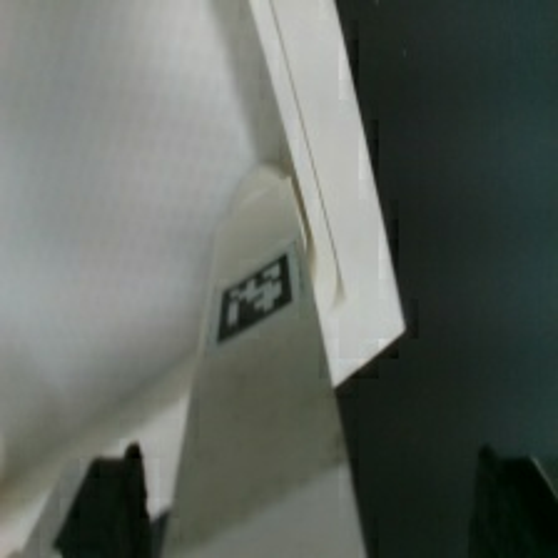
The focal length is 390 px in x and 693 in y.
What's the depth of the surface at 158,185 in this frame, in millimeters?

182 millimeters.

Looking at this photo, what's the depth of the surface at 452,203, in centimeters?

Close to 19.6 centimeters.

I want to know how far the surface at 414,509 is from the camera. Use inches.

About 9.2 inches.

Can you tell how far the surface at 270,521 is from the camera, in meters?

I'd estimate 0.061 meters.

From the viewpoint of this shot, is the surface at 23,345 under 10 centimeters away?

no

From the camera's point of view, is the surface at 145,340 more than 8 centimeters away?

yes

